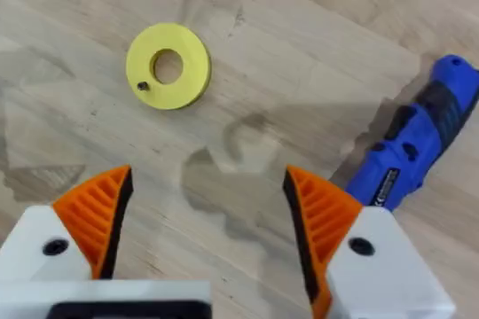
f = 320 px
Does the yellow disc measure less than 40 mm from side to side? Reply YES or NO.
NO
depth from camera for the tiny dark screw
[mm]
341
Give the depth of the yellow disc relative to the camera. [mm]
354
